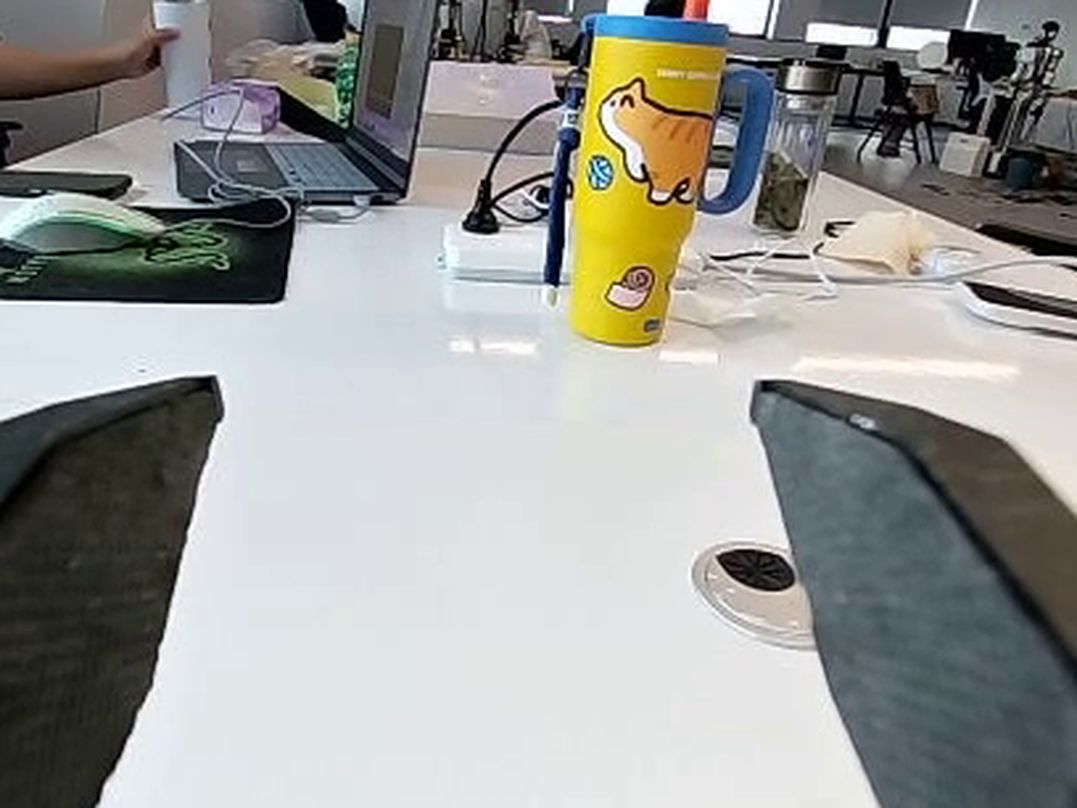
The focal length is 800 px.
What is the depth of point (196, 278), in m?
0.607
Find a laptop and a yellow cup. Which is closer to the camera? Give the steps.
Laptop: pixel (391, 130), depth ~ 95.0 cm
Yellow cup: pixel (655, 72), depth ~ 48.1 cm
Comparison: 48.1 < 95.0
Closer: yellow cup
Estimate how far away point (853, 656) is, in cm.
7.5
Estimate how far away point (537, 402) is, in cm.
44.9
